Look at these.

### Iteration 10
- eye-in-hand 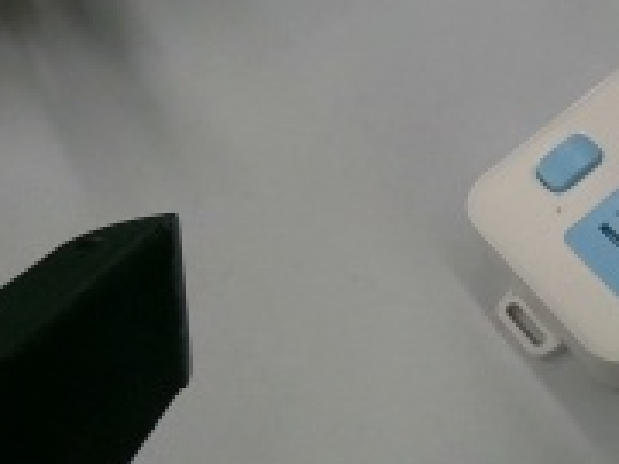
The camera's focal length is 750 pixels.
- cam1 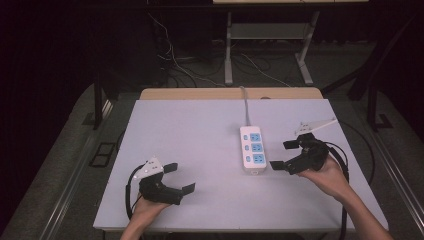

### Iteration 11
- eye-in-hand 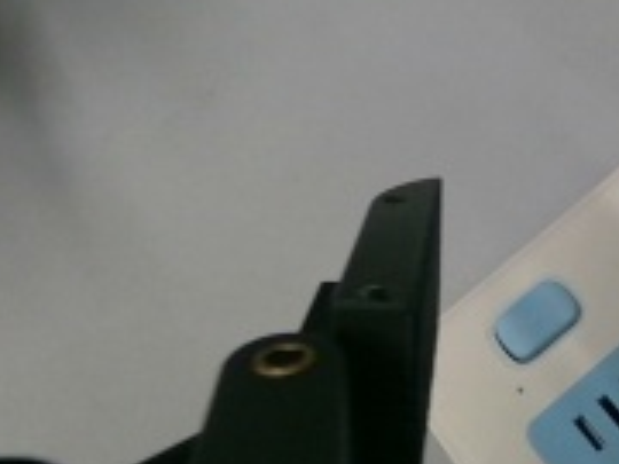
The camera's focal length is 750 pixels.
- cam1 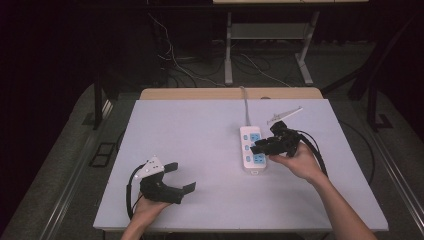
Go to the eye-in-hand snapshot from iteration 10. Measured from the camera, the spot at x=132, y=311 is 8.8 cm away.
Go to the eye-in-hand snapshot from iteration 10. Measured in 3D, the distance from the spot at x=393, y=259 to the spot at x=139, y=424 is 16.4 cm.
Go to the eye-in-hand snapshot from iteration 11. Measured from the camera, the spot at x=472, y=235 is 20.5 cm away.
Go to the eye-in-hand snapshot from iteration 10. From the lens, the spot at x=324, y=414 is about 23.4 cm away.
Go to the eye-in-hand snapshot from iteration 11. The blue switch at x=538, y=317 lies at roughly 15.8 cm from the camera.
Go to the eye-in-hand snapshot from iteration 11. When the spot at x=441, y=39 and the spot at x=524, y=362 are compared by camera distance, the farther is the spot at x=441, y=39.
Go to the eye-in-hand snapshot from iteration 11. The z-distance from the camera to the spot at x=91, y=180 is 27.6 cm.
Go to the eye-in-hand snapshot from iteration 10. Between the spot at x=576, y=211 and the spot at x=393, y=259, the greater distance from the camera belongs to the spot at x=393, y=259.
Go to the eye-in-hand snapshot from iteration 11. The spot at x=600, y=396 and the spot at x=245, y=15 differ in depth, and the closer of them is the spot at x=600, y=396.
